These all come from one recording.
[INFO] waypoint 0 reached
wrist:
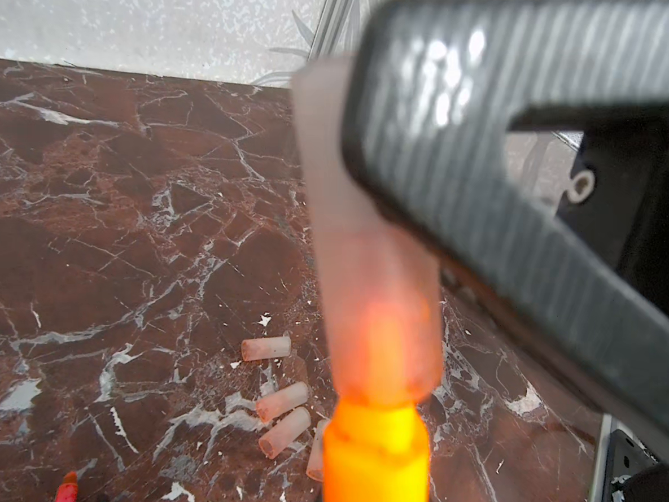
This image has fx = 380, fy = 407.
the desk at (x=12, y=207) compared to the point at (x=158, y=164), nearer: The desk at (x=12, y=207)
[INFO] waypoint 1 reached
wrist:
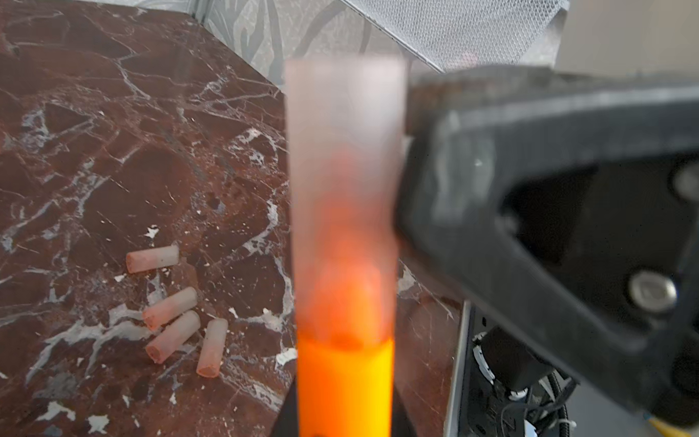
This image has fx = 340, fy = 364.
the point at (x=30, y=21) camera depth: 40.5 centimetres
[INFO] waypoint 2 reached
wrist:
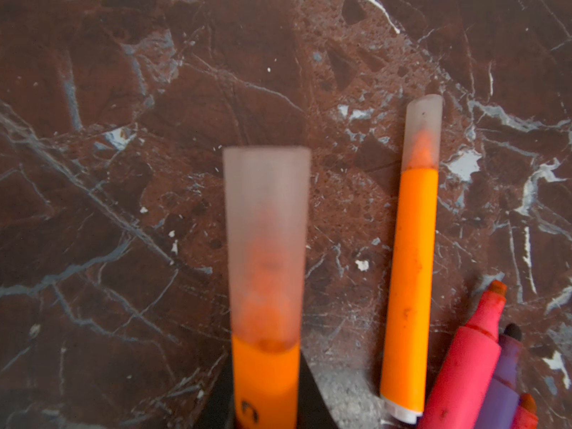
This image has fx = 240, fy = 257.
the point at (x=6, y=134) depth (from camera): 9.2 centimetres
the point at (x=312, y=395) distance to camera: 6.7 centimetres
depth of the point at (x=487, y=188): 13.8 centimetres
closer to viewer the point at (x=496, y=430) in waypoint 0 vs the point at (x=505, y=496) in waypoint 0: The point at (x=505, y=496) in waypoint 0
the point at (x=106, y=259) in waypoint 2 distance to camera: 9.4 centimetres
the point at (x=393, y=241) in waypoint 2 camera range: 12.2 centimetres
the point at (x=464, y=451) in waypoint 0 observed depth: 31.1 centimetres
